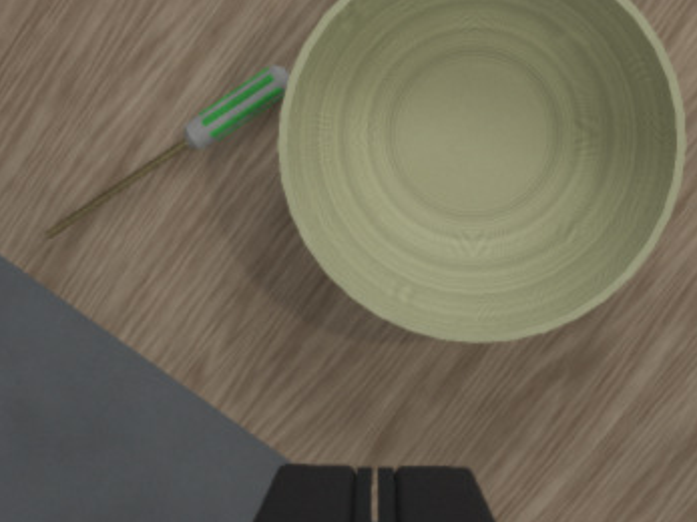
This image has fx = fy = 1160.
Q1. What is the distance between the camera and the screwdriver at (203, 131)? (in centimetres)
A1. about 44.9cm

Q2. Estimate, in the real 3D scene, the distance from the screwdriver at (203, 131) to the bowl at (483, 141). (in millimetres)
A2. about 109mm

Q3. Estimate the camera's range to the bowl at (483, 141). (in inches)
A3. about 17.8in

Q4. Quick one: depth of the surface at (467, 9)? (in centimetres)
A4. about 43.3cm

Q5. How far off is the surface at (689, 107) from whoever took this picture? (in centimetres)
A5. about 44.9cm

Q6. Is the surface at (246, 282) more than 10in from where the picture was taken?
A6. yes

